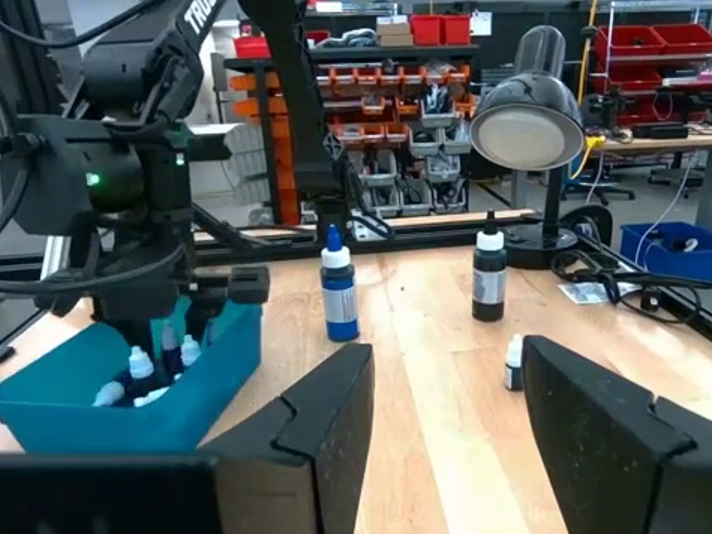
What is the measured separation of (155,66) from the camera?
1.219ft

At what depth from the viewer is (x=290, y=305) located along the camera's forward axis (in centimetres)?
61.0

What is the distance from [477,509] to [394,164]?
2217mm

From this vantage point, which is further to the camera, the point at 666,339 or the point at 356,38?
the point at 356,38

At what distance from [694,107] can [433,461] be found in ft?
10.516

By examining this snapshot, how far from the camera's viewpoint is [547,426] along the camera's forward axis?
3.42 inches

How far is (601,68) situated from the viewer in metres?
3.012

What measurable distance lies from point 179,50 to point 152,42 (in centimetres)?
2.0

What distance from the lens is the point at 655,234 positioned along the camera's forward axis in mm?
2375

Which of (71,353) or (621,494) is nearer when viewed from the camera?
(621,494)

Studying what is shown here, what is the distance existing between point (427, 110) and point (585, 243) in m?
1.758

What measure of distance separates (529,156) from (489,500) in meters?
0.384

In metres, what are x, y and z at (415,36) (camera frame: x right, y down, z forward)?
(0.282, -1.067, 2.230)

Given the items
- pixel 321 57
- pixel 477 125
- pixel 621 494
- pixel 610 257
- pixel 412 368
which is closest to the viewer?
pixel 621 494

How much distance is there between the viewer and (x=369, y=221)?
0.813 metres

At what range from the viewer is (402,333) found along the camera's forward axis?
515 mm

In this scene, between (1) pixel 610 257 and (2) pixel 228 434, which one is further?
(1) pixel 610 257

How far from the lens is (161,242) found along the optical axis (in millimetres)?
389

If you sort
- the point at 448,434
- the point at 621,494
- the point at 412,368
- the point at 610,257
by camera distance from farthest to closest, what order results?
the point at 610,257, the point at 412,368, the point at 448,434, the point at 621,494

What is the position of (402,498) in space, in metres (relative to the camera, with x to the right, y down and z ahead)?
(0.031, 0.151, 0.311)

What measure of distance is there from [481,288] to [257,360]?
0.243 m

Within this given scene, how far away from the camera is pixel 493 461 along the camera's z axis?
1.092 feet

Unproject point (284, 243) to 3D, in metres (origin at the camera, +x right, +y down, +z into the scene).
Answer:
(-0.110, -0.036, 0.776)
